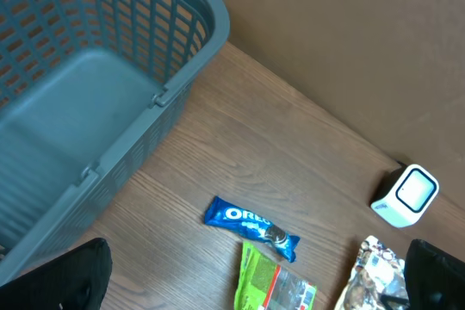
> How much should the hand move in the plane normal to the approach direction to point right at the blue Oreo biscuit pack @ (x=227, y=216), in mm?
Left: 51 mm, then down: 256 mm.
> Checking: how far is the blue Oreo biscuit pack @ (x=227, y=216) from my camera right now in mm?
519 mm.
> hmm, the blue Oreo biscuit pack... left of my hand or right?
Left.
